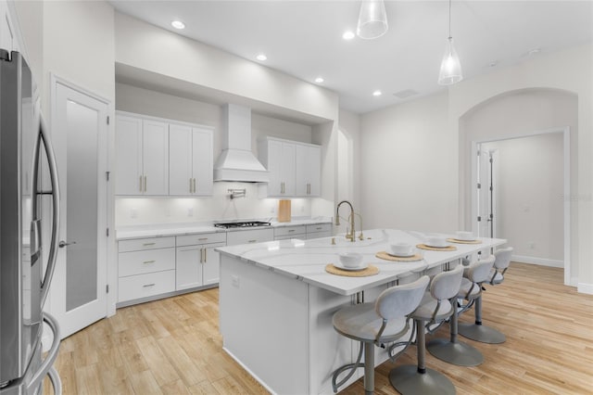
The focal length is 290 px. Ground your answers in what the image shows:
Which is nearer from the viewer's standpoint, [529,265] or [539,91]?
[539,91]

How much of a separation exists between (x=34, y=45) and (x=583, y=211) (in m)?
6.53

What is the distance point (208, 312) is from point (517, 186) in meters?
6.29

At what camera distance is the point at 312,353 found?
1718 mm

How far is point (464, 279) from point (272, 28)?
11.3 ft

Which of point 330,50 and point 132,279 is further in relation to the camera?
point 330,50

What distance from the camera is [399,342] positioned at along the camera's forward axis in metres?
2.17

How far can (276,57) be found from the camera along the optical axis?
4.29 metres

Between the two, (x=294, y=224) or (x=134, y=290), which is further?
(x=294, y=224)

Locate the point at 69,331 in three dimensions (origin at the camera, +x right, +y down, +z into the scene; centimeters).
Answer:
(-213, 126, 274)

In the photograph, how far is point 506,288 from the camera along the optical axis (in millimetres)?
4191

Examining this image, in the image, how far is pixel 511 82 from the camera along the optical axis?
4.60 meters

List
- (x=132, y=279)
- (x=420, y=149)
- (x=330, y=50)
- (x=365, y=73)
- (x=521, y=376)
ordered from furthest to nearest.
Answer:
(x=420, y=149), (x=365, y=73), (x=330, y=50), (x=132, y=279), (x=521, y=376)

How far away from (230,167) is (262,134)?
4.00 feet

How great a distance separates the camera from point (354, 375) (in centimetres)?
202

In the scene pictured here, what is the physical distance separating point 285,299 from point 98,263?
2385mm

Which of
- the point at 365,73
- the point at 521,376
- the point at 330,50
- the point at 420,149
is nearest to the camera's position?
the point at 521,376

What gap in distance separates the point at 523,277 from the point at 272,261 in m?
4.81

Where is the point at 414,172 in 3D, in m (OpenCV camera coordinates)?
(2.43, -0.52, 6.00)

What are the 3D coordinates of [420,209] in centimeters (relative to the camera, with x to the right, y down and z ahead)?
(251, 24, 592)

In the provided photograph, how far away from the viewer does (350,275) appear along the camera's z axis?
5.61 ft

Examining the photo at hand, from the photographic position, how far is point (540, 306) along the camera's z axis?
3.53m

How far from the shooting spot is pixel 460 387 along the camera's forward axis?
2.03m
